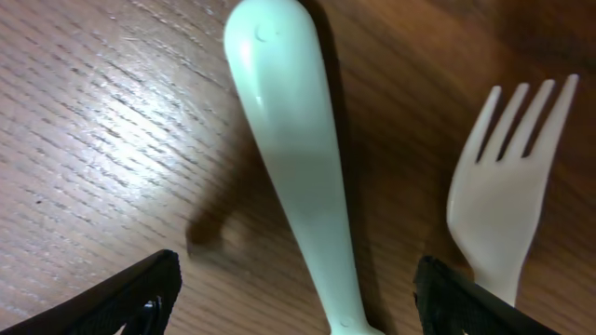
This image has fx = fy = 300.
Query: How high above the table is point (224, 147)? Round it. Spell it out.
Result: zero centimetres
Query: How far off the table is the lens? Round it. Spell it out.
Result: eight centimetres
